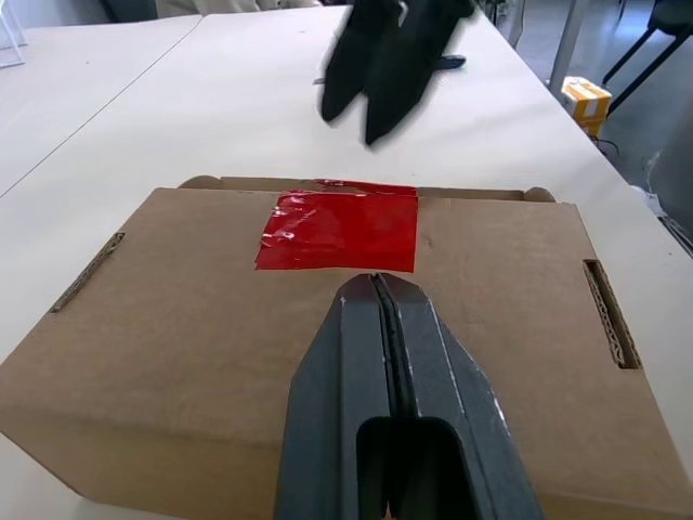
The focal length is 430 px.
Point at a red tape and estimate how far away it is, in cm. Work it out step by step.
Location: (316, 230)
Edge pixels: (267, 225), (416, 228)
Size in the image = sqrt((416 - 267)^2 + (228 - 225)^2) = 149 px
Real size: about 4.7 cm
Depth = focal length * real size / size in the image = 430 * 4.7 / 149 = 13.6 cm
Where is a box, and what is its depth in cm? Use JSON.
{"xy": [145, 390], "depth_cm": 9.4}
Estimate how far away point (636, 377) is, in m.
0.09
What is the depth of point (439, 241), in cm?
12.8
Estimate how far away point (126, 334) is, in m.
0.11
